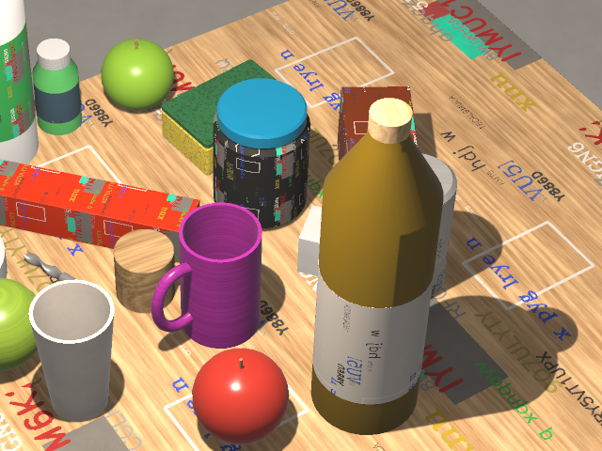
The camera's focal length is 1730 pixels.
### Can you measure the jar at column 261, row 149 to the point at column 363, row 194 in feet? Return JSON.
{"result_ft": 0.9}

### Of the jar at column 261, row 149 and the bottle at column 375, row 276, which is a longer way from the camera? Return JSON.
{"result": "jar"}

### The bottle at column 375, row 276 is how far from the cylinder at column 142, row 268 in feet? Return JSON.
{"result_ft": 0.9}

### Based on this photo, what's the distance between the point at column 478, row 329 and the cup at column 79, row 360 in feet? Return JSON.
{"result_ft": 1.2}

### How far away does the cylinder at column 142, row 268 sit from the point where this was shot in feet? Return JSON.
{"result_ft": 4.7}

